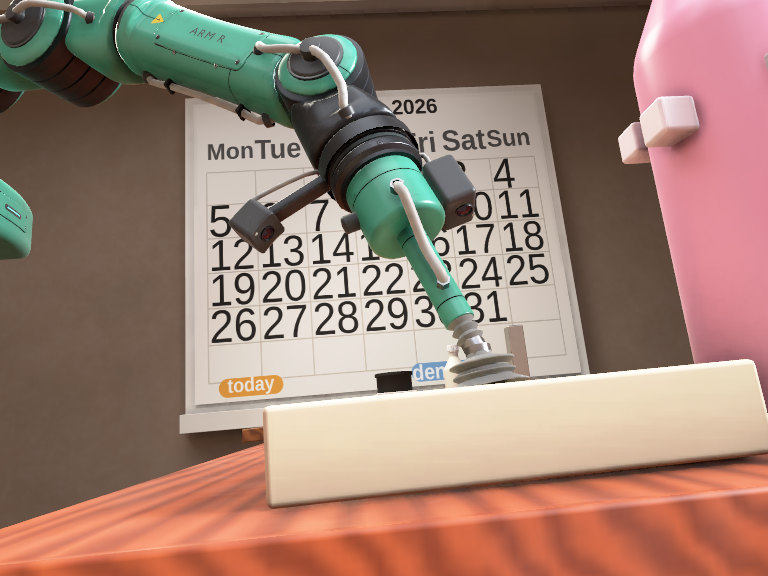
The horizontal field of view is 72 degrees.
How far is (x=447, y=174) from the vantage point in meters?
0.33

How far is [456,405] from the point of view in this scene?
166mm

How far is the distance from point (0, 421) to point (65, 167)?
100.2 centimetres

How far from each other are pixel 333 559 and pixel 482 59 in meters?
2.56

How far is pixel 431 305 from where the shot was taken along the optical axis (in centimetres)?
204.8

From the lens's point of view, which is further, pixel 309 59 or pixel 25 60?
pixel 25 60

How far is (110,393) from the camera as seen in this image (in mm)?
1963

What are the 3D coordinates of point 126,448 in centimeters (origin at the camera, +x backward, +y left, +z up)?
(-192.3, 93.0, -58.0)

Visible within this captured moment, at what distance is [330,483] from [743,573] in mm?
106

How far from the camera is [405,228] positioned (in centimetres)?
32.5

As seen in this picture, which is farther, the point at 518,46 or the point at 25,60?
the point at 518,46

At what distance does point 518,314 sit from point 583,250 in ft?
1.40

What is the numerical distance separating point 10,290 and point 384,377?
154.8cm

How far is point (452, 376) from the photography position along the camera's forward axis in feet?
4.45

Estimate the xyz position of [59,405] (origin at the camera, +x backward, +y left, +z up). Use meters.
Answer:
(-1.943, 1.185, -0.429)

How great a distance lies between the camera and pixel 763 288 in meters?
0.20

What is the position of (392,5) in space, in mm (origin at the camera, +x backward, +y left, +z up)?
(-2373, -38, 1260)

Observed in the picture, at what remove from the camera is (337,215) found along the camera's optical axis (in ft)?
6.92

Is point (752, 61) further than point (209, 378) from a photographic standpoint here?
No

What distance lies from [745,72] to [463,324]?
0.17 m

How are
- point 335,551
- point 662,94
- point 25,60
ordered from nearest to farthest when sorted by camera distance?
point 335,551 → point 662,94 → point 25,60

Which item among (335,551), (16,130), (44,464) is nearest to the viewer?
(335,551)

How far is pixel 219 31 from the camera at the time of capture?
0.43m
